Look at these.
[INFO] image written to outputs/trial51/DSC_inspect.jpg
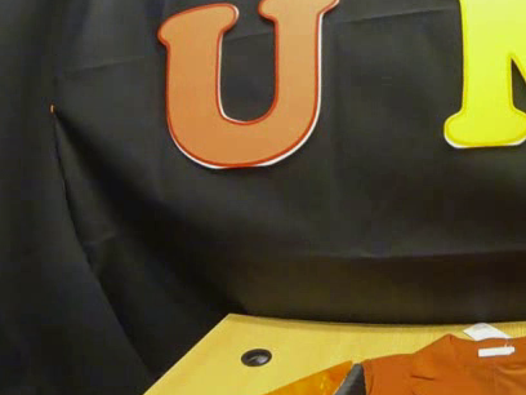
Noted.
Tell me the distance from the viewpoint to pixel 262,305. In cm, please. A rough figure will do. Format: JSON {"answer_cm": 77}
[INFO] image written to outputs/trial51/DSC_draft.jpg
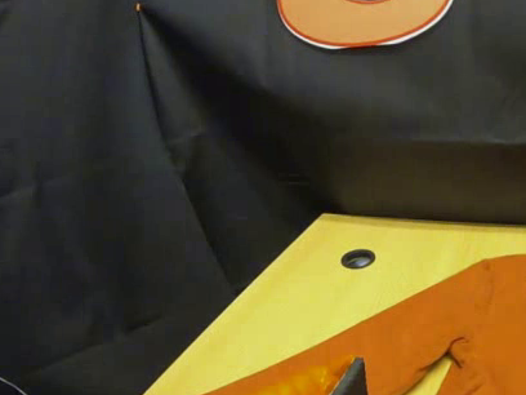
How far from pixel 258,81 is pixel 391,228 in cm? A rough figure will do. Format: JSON {"answer_cm": 36}
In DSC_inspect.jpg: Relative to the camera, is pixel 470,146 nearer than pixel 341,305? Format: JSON {"answer": true}
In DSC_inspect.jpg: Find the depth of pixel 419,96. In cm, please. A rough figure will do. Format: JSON {"answer_cm": 49}
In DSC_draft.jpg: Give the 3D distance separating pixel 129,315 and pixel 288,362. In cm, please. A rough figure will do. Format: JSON {"answer_cm": 48}
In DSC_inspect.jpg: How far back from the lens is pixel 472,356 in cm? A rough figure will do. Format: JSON {"answer_cm": 50}
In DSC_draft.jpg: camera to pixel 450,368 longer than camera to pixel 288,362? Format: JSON {"answer": false}
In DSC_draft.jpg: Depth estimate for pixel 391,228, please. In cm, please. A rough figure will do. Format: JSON {"answer_cm": 69}
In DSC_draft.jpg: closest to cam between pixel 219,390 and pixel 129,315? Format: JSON {"answer": "pixel 219,390"}
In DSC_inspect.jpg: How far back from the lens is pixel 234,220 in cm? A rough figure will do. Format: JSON {"answer_cm": 67}
